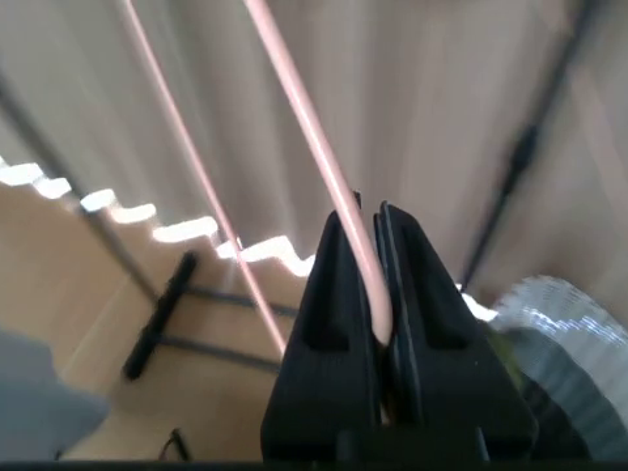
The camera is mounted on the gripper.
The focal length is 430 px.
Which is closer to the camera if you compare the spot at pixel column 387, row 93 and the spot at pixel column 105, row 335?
spot at pixel column 387, row 93
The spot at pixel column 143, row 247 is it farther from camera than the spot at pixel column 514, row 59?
Yes.
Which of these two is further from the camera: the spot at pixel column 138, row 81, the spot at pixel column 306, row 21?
spot at pixel column 138, row 81
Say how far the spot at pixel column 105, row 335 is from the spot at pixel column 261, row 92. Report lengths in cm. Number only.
77.2
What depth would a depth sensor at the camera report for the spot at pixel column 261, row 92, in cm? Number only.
82.1
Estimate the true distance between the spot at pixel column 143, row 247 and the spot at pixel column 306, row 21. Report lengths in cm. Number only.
86.5
